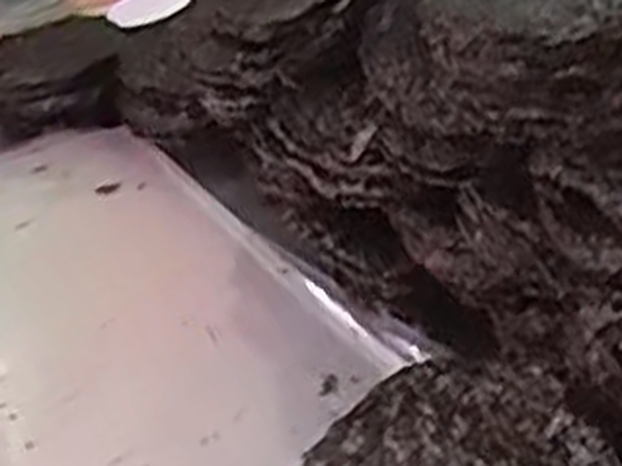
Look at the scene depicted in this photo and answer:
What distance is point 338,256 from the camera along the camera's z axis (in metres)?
1.115

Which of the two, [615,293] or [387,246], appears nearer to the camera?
[615,293]

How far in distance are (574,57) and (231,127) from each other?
621mm

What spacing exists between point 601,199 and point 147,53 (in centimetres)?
79.5

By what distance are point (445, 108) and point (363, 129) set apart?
0.125 meters

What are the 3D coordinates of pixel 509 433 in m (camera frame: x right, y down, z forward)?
(0.123, 0.124, 0.738)

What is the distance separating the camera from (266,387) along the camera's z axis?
1057 mm

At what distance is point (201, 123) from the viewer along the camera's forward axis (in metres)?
1.352

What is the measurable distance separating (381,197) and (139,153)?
0.473m

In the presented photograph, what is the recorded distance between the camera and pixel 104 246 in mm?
1254

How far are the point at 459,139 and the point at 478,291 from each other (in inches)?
7.50

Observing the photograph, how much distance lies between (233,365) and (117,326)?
13.7cm

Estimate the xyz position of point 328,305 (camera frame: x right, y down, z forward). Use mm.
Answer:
(17, 70, 1168)

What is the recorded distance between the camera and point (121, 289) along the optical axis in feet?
3.886

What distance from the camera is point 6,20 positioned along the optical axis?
63.04 inches

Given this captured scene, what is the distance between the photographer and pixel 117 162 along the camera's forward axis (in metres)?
1.390

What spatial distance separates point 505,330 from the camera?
1.036m

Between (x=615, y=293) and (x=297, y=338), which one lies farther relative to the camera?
(x=297, y=338)

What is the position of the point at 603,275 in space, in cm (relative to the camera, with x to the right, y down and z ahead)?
(18.3, 2.7, 74.6)

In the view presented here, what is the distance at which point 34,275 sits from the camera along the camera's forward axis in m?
1.227
